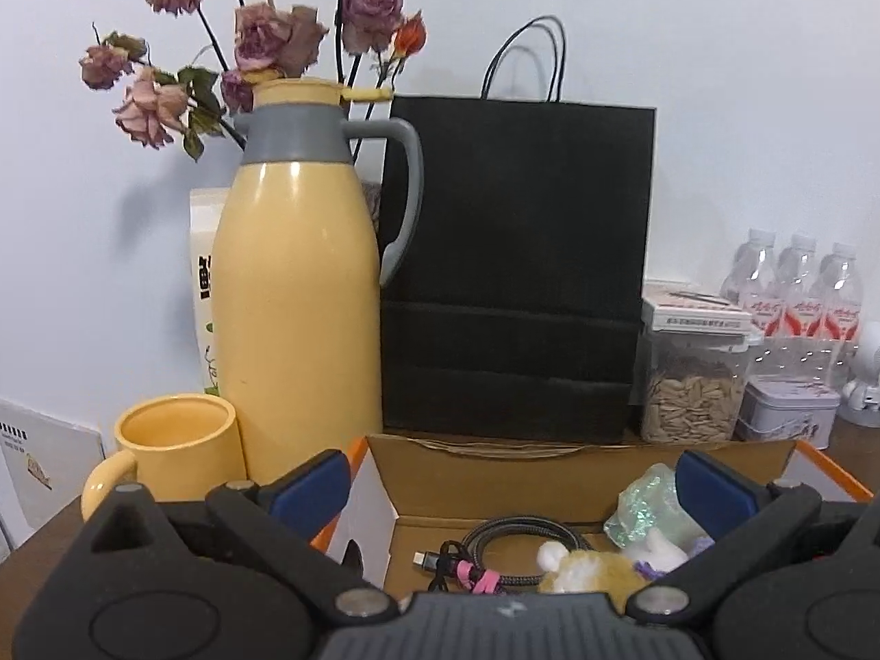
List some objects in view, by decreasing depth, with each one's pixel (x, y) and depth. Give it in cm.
plastic water bottle: [750, 285]; 55.1 cm
plastic water bottle: [839, 286]; 54.9 cm
black paper bag: [512, 307]; 48.1 cm
clear plastic jar: [696, 382]; 47.3 cm
dried rose: [300, 52]; 35.2 cm
dried rose: [237, 94]; 35.0 cm
open cardboard box: [407, 496]; 33.6 cm
dried rose: [409, 38]; 32.3 cm
dried rose: [148, 109]; 32.0 cm
dried rose: [262, 31]; 32.0 cm
black coiled cable: [476, 541]; 30.9 cm
yellow mug: [181, 447]; 26.6 cm
plush toy: [614, 574]; 18.2 cm

